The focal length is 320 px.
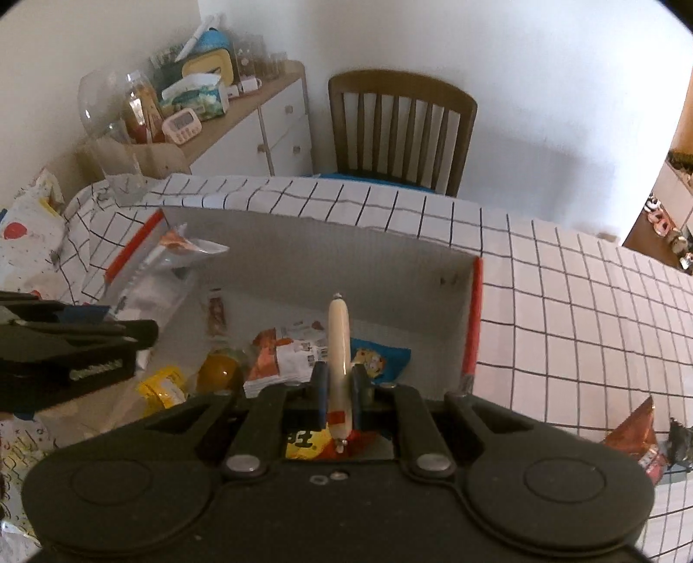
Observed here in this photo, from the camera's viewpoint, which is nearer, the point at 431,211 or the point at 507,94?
the point at 431,211

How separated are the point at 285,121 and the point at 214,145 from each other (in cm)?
33.0

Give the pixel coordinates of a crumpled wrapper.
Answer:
(637, 437)

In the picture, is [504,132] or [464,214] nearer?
[464,214]

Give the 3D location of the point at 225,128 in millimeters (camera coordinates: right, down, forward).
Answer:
(-231, -335, 559)

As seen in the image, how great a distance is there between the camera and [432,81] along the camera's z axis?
0.70 m

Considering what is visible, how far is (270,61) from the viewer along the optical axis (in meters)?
0.75

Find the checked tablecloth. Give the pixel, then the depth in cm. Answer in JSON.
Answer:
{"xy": [584, 324], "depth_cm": 26.8}

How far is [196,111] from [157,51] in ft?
1.18

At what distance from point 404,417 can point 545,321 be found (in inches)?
10.92

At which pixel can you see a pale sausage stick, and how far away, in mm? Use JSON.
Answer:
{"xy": [337, 347], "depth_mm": 140}

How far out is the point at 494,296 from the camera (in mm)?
298

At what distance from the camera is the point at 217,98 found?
0.56 meters

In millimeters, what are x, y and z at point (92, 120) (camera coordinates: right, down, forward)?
(-492, -348, 429)

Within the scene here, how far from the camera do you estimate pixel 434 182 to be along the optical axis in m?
0.91

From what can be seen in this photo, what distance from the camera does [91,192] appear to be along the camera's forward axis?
0.41 meters

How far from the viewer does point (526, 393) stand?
0.773 feet

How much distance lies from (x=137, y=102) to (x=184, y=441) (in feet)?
2.06

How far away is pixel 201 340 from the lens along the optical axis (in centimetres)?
28.6

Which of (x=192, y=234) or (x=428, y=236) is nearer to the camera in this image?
(x=192, y=234)
